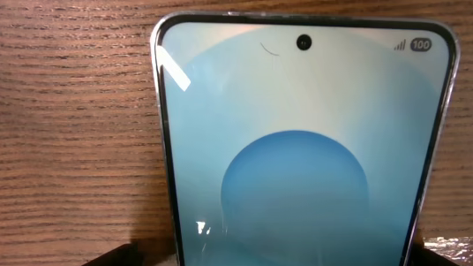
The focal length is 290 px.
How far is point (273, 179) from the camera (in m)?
0.08
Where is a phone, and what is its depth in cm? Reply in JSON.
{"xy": [303, 98], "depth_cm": 7.1}
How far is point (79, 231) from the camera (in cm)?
9.5
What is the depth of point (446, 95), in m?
0.07
